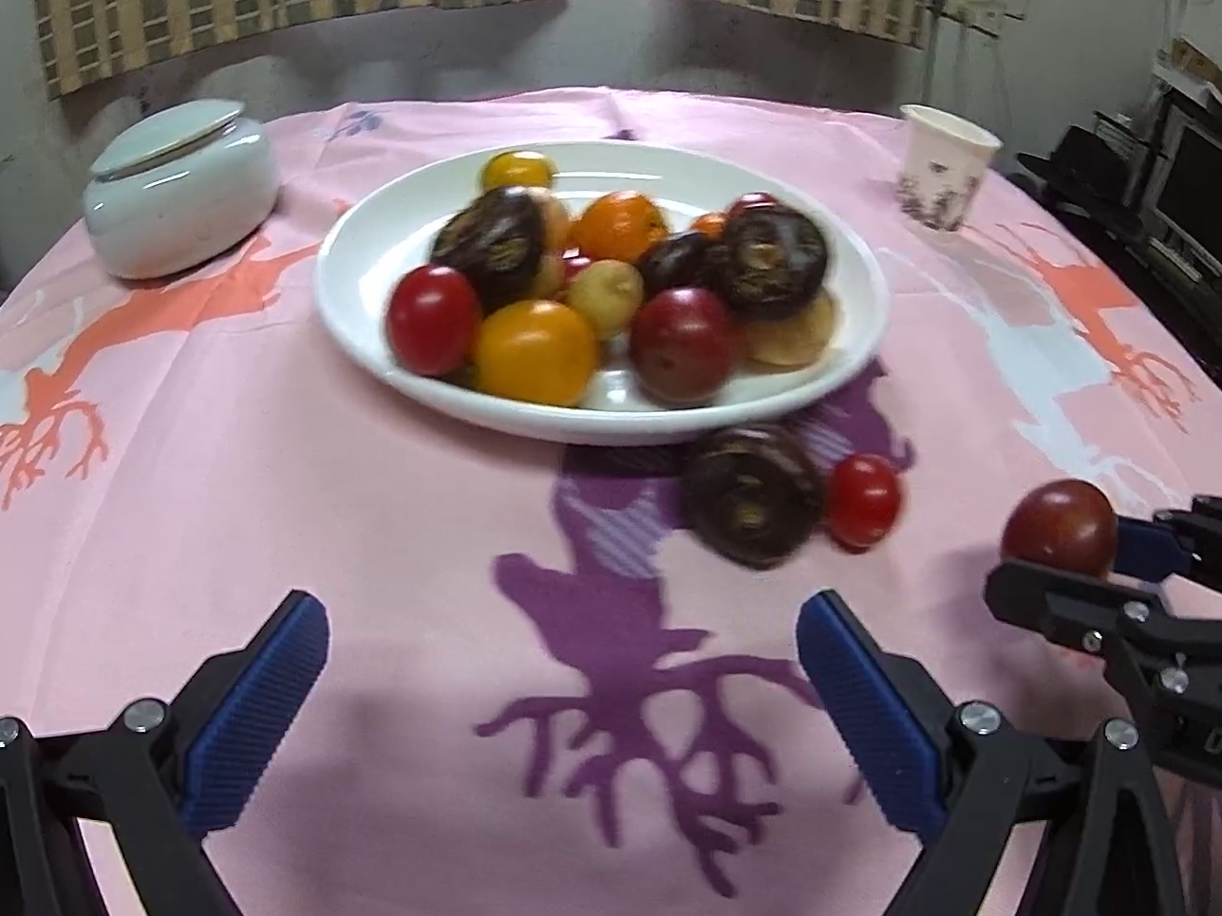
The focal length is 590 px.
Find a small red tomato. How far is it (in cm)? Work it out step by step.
Location: (430, 311)
Edge pixels: (415, 372), (449, 267)
Size in pixels = √((449 − 415)² + (372 − 267)²) = 110 px
Real size ≈ 3.2 cm
Distance = focal length × real size / size in pixels = 590 × 3.2 / 110 = 17.2 cm
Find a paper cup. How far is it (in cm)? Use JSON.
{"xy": [948, 161], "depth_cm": 28.7}
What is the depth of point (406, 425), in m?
0.20
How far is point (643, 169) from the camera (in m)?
0.33
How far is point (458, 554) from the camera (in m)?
0.17
